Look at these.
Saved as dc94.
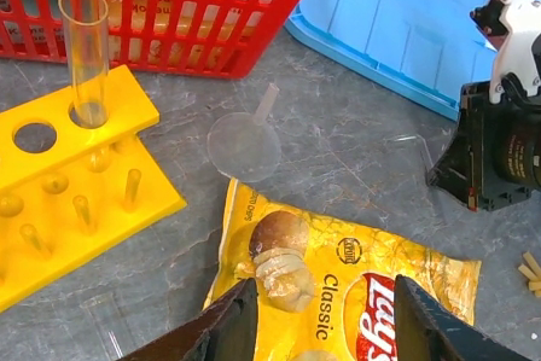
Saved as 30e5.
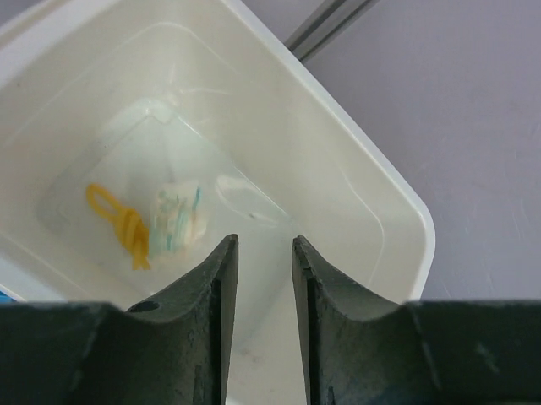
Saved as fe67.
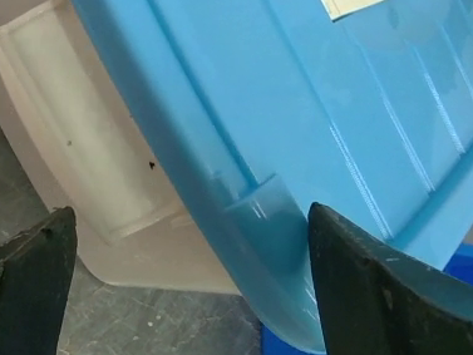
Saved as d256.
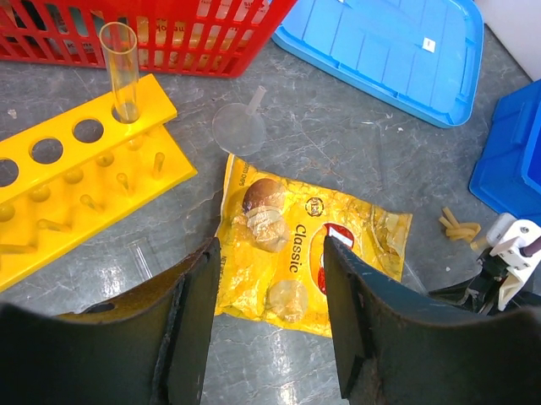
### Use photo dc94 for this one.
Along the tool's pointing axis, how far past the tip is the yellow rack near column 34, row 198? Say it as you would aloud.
Fourteen centimetres.

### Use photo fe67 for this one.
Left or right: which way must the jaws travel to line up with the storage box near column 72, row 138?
Left.

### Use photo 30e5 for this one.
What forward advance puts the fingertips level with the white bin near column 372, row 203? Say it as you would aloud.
Thirteen centimetres.

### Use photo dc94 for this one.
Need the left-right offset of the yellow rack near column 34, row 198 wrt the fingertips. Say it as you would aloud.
Left twenty centimetres.

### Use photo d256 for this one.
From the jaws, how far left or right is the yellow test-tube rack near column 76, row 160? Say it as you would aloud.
Left fifteen centimetres.

